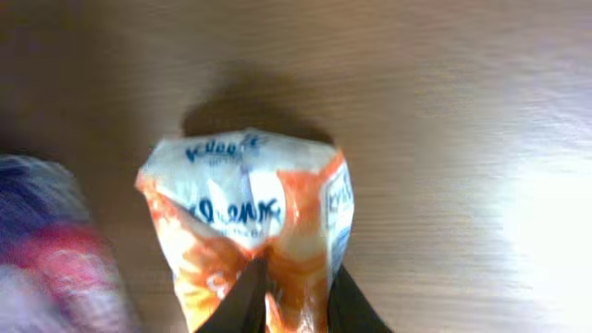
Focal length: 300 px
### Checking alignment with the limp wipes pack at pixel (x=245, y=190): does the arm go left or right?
left

